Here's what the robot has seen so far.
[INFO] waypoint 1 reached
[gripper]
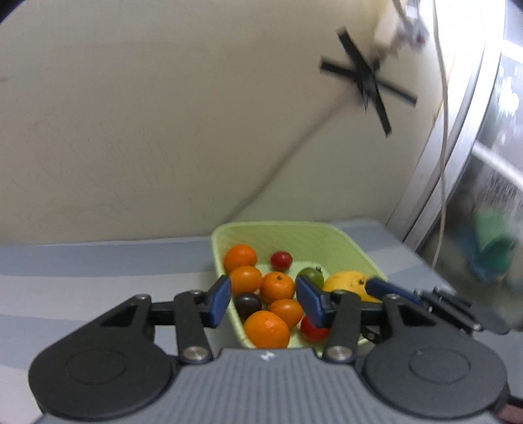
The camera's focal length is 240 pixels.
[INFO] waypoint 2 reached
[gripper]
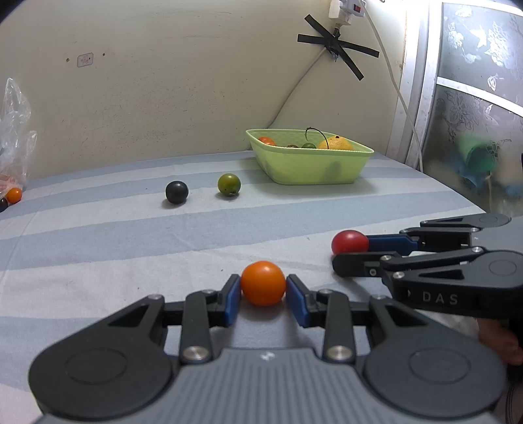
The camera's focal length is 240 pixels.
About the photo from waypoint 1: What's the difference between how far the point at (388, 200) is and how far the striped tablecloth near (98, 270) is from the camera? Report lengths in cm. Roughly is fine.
The gap is 26 cm.
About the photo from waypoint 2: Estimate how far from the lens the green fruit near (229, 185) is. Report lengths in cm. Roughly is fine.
Estimated at 27 cm.
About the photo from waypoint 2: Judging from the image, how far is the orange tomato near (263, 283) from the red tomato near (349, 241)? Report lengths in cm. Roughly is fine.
Somewhere around 8 cm.
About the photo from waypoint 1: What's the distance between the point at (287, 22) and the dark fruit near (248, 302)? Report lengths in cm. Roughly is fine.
I'd say 29 cm.
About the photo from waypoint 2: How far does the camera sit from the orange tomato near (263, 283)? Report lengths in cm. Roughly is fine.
Somewhere near 14 cm.
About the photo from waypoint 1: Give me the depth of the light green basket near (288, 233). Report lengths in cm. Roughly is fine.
It's roughly 29 cm from the lens.
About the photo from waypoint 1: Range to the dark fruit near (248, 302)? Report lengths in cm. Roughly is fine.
Depth: 21 cm.
